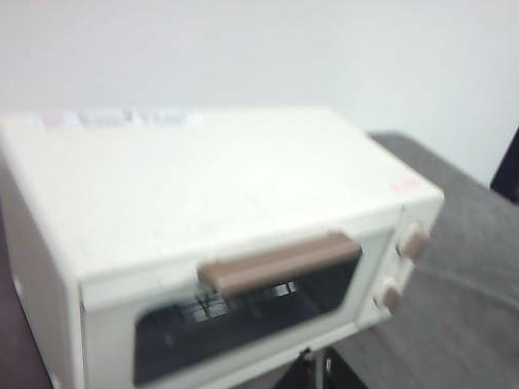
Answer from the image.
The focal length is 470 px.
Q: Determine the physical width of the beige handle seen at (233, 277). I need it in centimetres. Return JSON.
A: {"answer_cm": 2.5}
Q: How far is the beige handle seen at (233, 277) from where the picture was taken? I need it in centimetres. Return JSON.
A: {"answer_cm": 32.3}
